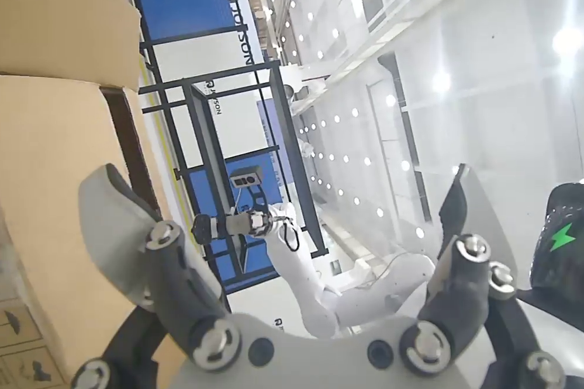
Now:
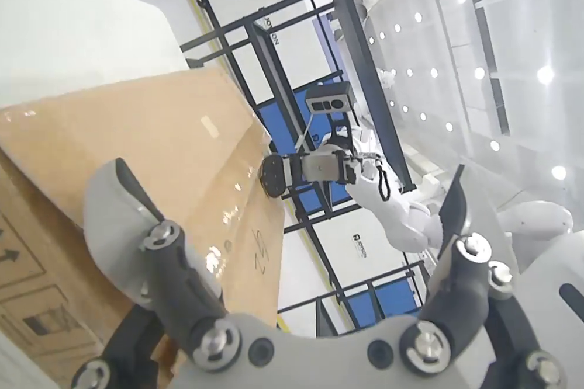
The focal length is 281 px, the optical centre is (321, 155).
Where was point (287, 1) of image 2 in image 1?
[228, 72]
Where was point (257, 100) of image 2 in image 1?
[188, 164]
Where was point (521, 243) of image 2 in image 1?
[403, 296]
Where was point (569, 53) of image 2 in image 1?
[475, 154]
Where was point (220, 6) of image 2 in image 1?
[170, 72]
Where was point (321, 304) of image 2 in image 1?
out of view
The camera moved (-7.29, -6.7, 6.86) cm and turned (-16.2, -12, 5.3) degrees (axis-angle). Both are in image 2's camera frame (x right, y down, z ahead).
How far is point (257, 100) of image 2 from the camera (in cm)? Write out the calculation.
Match in image 1: (188, 164)
Lens distortion: small
With the camera's turn undone = (188, 164) rotated by (16.2, 12, -5.3) degrees = (250, 94)
Shift in x = 250 − 257 = -7 px, too small to triangulate
Estimated depth ≈ 312.3 cm
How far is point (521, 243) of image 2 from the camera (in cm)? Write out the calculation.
Match in image 1: (403, 296)
Lens distortion: too large to triangulate
Estimated depth ≈ 56.1 cm
